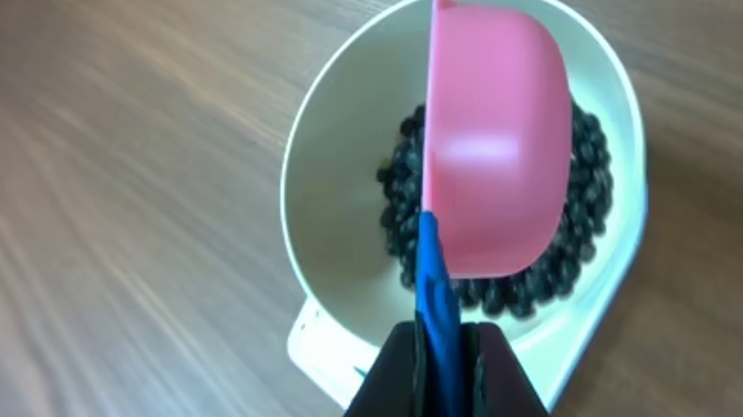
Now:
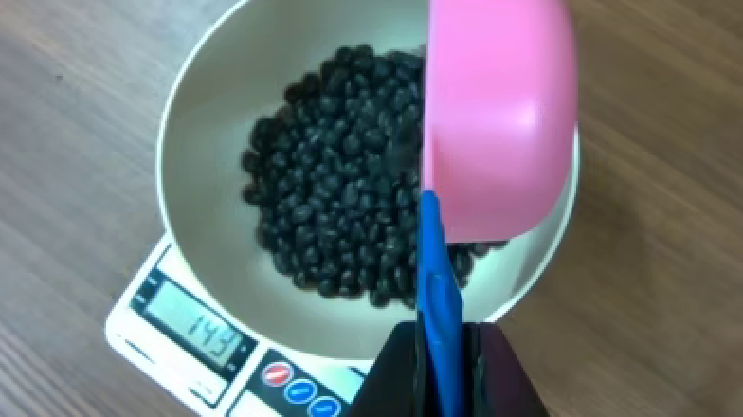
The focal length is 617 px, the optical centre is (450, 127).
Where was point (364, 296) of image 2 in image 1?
[479, 306]
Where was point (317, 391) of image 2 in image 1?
hidden
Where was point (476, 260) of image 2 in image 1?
[583, 269]
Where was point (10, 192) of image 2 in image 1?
[227, 238]
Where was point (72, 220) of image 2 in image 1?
[268, 257]
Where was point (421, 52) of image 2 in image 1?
hidden
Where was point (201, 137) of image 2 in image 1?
[324, 173]
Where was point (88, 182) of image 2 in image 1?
[277, 225]
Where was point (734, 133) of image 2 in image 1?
out of view
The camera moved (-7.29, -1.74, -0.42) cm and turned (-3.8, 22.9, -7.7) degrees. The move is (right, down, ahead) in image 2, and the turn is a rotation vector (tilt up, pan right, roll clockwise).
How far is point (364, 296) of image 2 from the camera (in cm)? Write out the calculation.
Same point in image 1: (479, 306)
Lens distortion: small
Without the rotation = (479, 306) rotated by (3.8, -22.9, 7.7) degrees = (202, 258)
Disparity in x = 202 - 364 = -162 px
Pixels from centre = 202 - 450 = -248 px
Depth = (focal length * move right - pixels from centre * move ahead) / disparity = (617 * (-7.29) - (-248) * (-0.42)) / (-162) = (-4497.93 - 104.16) / (-162) = -4602.09 / (-162) = 28.4 cm
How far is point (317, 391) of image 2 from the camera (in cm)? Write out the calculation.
Same point in image 1: hidden, so can't triangulate
Estimated depth ≈ 29.5 cm
